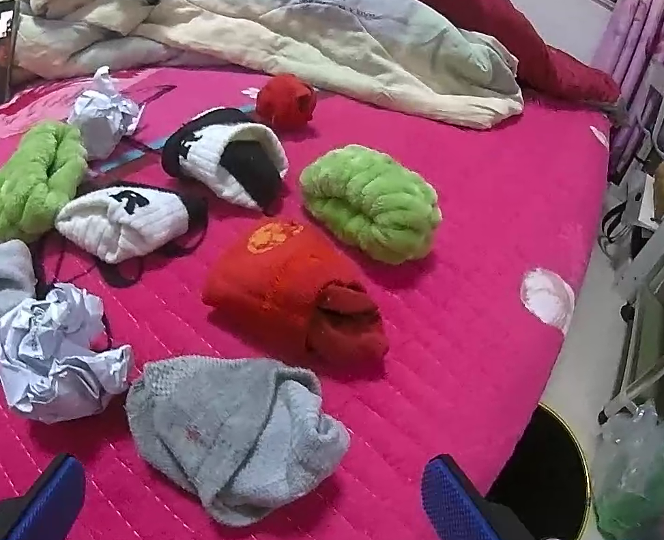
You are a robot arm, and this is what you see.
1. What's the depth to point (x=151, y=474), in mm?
153 millimeters.
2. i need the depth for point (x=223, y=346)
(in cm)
20.2 centimeters.
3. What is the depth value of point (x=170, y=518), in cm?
14.4 centimeters.
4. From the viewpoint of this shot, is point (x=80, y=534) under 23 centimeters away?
Yes.
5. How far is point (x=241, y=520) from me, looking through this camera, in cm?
14.0 centimeters.
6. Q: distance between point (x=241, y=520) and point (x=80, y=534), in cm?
7.3 centimeters.
